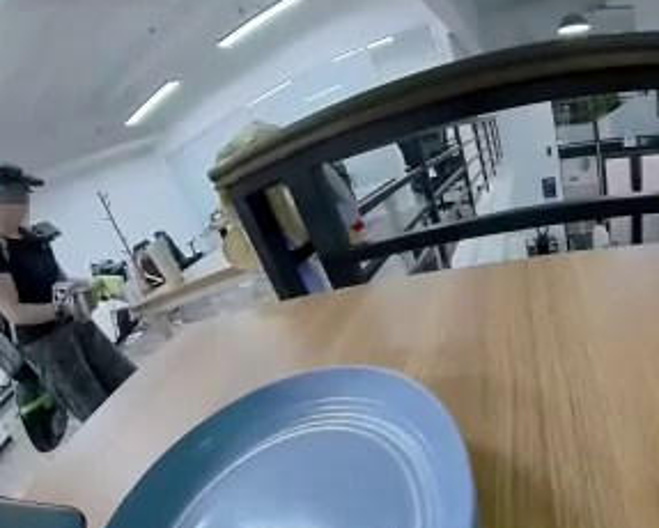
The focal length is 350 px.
Point (301, 145) and the plates seen at (288, 494) differ in depth, and the closer of them is the plates seen at (288, 494).
Seen from the camera, point (203, 118) lies at a depth of 5662 millimeters.
From the lens, point (129, 384) is about 608 millimeters away.
The distance from the camera to point (497, 524) is 125 millimeters.
Relative to the camera, point (331, 524) sits at a depth of 139 millimeters.
Point (258, 134) appears at a camera distance of 707 millimeters.
From the lens, point (559, 63) is about 373 millimeters away.
